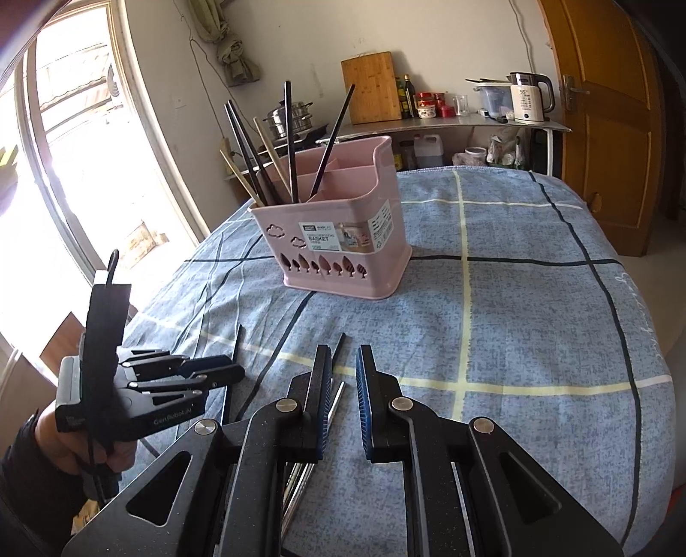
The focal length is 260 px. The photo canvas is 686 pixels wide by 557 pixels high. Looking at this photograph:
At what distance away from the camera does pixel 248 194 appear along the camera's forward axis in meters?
1.565

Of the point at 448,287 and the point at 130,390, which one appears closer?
the point at 130,390

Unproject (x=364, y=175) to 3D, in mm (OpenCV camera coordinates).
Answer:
(22, -103, 226)

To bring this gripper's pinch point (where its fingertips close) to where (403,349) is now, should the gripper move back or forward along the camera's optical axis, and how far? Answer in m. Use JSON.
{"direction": "forward", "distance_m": 0.080}

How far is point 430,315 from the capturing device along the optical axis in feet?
0.736

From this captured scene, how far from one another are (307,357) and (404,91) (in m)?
1.515

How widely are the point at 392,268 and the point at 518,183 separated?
13.00 inches

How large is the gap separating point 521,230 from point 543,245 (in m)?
0.038

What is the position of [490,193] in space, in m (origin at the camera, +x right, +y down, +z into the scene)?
(0.249, -0.156, 0.369)

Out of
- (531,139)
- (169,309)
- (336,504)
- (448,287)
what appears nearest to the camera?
(336,504)

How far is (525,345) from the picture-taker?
0.556ft

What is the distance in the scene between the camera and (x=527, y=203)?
32.2 cm

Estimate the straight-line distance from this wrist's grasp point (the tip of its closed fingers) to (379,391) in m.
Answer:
0.044

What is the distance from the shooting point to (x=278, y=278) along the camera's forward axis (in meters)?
0.344

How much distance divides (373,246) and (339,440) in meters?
0.161

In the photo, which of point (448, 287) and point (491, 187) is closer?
point (448, 287)

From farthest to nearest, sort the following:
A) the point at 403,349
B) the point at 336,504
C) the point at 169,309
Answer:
1. the point at 169,309
2. the point at 403,349
3. the point at 336,504

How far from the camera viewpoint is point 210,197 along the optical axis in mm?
1330

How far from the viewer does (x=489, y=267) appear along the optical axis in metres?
0.249

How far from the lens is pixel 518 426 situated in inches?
5.05

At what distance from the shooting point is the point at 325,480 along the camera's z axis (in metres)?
0.144

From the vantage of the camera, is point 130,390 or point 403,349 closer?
point 130,390

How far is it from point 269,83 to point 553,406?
1.980 meters

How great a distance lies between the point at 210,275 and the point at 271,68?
5.469 feet

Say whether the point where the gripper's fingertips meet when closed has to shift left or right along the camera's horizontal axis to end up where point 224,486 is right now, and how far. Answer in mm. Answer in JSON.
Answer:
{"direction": "left", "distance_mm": 35}

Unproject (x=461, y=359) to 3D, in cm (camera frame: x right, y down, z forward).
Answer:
(9.3, 5.6, 18.5)

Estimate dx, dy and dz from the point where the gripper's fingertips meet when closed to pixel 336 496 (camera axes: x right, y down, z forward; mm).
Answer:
(-4, 100, 4)
